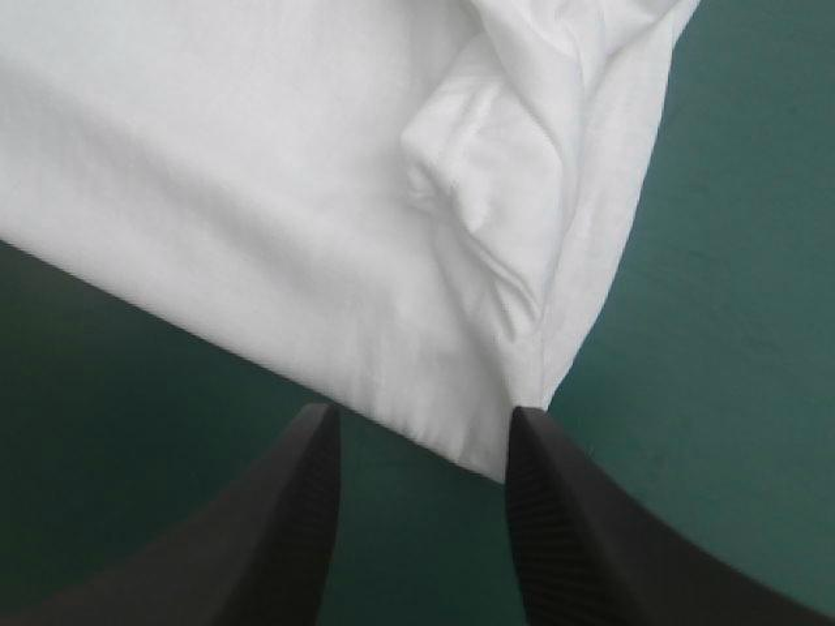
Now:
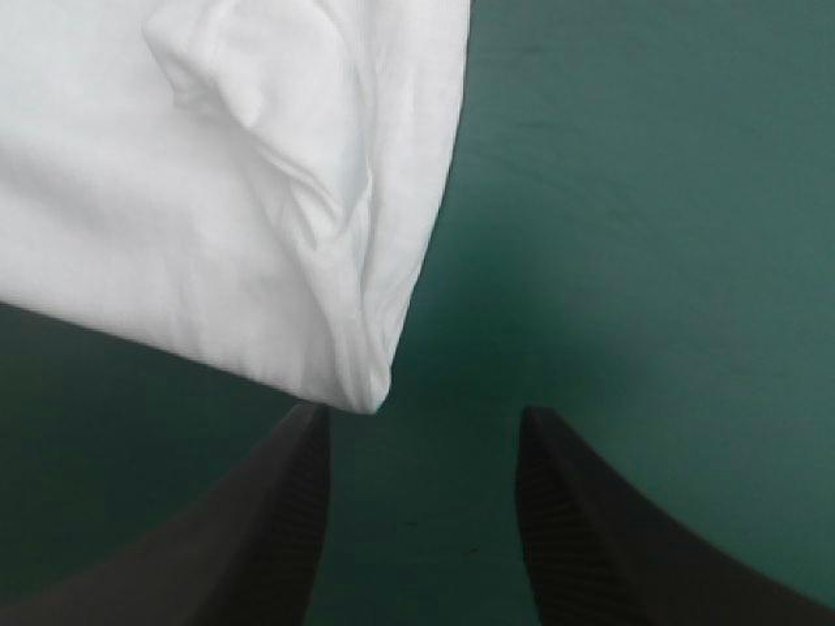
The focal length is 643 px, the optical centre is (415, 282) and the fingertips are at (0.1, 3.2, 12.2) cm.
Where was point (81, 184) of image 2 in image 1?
[300, 250]
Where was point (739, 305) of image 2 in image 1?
out of view
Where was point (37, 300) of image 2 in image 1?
[232, 340]
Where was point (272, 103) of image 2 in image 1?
[497, 214]
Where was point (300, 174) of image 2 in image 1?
[511, 277]
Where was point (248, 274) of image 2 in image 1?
[428, 348]
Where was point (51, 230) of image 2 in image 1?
[260, 282]
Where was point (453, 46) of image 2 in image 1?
[634, 178]
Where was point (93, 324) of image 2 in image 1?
[280, 369]
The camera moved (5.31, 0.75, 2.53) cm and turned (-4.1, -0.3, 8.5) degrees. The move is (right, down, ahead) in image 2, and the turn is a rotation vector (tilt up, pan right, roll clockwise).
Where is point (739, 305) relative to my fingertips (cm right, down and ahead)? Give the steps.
In image 1: out of view, so can't triangulate
Depth ≈ 17.4 cm
Right of the camera = (x − centre x) × depth ÷ focal length = (739 − 415) × 17.4 ÷ 643 = 8.8 cm
Down from the camera = (y − centre y) × depth ÷ focal length = (305 − 282) × 17.4 ÷ 643 = 0.6 cm
Offset = (right, down, depth) − fingertips = (8.8, 0.6, 17.4) − (0.1, 3.2, 12.2) = (8.7, -2.6, 5.2) cm
Between the fingers? no
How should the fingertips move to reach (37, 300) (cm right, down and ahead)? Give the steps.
In image 1: (232, 340)
Lens distortion: small
Corrected for the turn = (232, 340) rotated by (4.1, 0.3, -8.5) degrees = (244, 320)
Shift in x = 244 − 37 = 207 px
Pixels from centre = 244 − 415 = -171 px
Depth = (focal length × move right − pixels from centre × move ahead) ÷ shift = (643 × 5.31 − (-171) × 2.53) ÷ 207 = (3414.33 − (-432.63)) ÷ 207 = 3846.96 ÷ 207 = 18.6 cm
Right of the camera = (x − centre x) × depth ÷ focal length = (37 − 415) × 18.6 ÷ 643 = -10.9 cm
Down from the camera = (y − centre y) × depth ÷ focal length = (300 − 282) × 18.6 ÷ 643 = 0.5 cm
Offset = (right, down, depth) − fingertips = (-10.9, 0.5, 18.6) − (0.1, 3.2, 12.2) = (-11.0, -2.7, 6.4) cm
Between the fingers? no
